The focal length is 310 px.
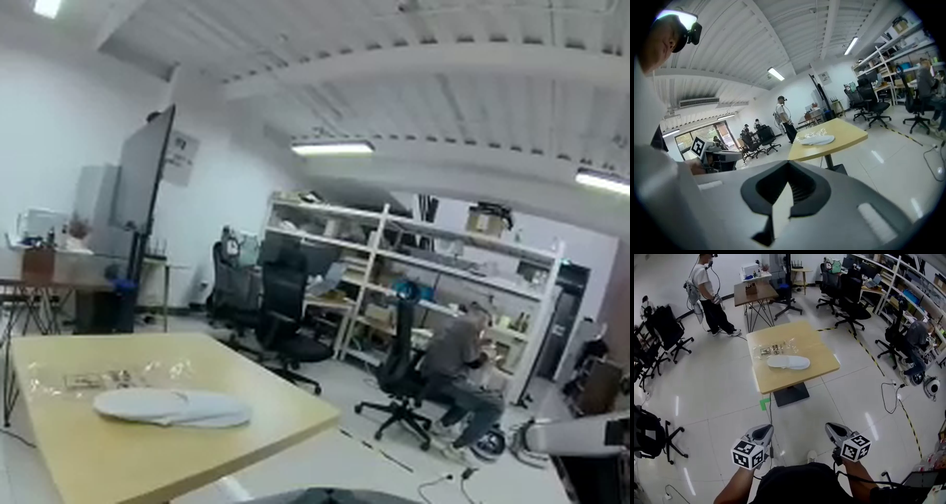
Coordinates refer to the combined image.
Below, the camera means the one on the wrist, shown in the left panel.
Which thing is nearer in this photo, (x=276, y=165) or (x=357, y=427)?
(x=357, y=427)

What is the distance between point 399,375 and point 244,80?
11.555 ft

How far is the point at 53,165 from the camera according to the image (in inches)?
106.50

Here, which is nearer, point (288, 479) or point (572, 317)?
point (288, 479)

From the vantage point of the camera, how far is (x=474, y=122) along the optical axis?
3098mm

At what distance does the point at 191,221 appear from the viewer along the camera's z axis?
3.928m

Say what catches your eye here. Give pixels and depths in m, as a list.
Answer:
- slippers (172, 411): 0.470 m

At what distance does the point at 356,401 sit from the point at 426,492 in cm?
122.9

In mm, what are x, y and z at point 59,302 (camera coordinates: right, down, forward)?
(-2718, 392, 2823)

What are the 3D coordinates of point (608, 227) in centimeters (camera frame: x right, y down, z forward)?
(317.7, -46.2, 277.8)

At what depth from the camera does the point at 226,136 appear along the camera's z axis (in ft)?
13.637

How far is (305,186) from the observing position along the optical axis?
18.261 ft

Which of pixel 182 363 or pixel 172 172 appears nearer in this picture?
pixel 182 363

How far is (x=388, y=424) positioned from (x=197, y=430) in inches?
79.61

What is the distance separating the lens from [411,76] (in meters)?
2.762

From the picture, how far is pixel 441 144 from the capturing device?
3.781 m

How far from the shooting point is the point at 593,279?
6.328 m

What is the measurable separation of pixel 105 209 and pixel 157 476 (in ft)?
9.751
